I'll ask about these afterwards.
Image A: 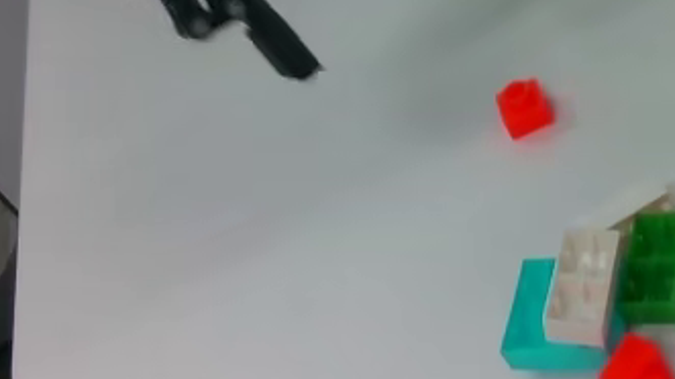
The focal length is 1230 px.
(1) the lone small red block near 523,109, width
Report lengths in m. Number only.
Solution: 0.02
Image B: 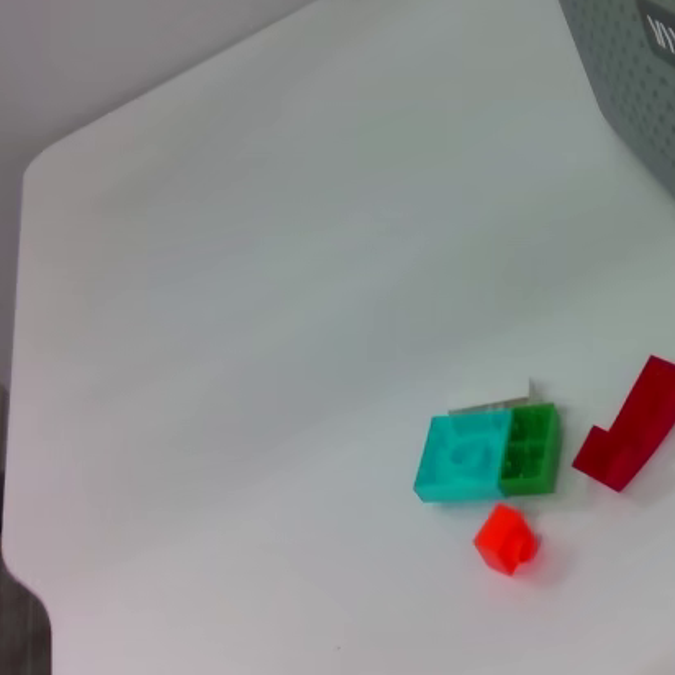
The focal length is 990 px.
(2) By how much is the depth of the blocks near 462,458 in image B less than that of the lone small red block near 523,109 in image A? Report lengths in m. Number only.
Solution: 0.07
